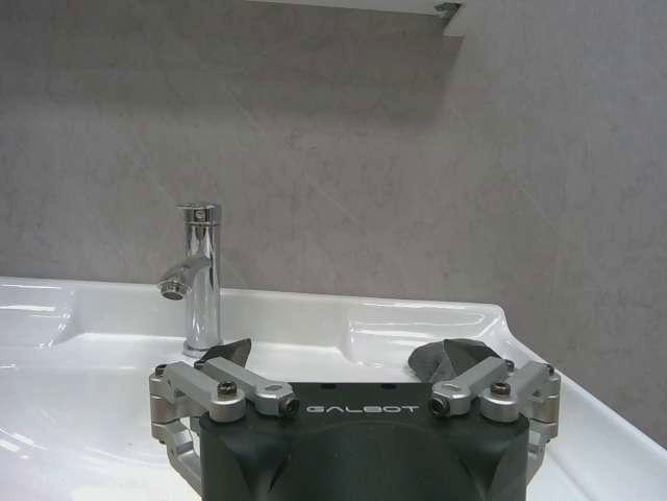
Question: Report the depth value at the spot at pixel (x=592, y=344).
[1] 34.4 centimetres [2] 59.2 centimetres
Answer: 2

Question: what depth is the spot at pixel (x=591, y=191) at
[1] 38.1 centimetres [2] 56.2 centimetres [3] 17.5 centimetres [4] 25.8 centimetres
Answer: 2

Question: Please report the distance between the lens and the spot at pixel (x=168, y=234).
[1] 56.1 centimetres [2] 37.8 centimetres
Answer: 1

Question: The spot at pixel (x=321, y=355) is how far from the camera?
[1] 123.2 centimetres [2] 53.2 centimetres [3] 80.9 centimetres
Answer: 2

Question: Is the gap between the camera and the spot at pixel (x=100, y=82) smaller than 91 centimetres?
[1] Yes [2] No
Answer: 1

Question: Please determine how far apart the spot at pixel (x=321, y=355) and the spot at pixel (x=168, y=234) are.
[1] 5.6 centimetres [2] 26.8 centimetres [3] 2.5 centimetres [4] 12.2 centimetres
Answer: 2

